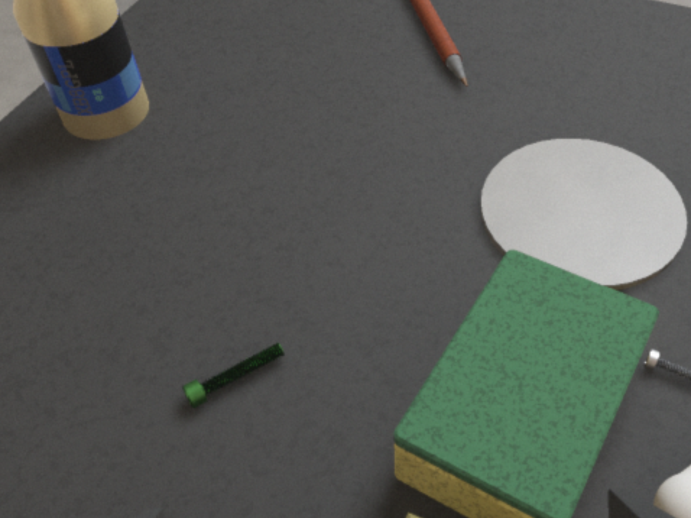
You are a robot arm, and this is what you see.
| the sponge at pixel <524, 400> depth estimate | 23.5 cm |
| the bottle at pixel <74, 34> depth estimate | 33.4 cm |
| pixel <15, 75> depth estimate | 149.7 cm |
| the coaster at pixel <586, 210> depth estimate | 32.3 cm |
| pixel <483, 181> depth estimate | 34.4 cm |
